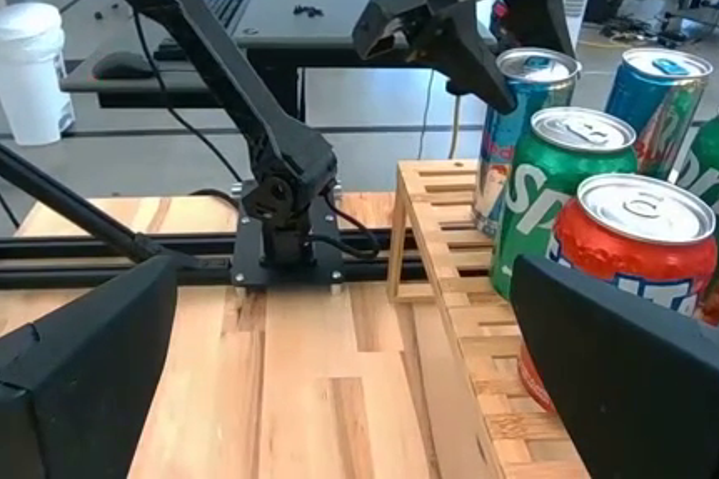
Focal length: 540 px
Query: If a scanner read this picture from top to bottom, which of the front-row green can at (576,146) or the orange-red can at (634,226) would get scanned first?
[1] the front-row green can [2] the orange-red can
Result: 1
Query: Which side of the orange-red can at (634,226) do I nudge, right or left, so it ends up closer to the middle of the image?
[1] right [2] left
Result: 1
Query: If this image were rotated 180 degrees, which side of the gripper would the front-row green can at (576,146) be on, right or left?
[1] left [2] right
Result: 1
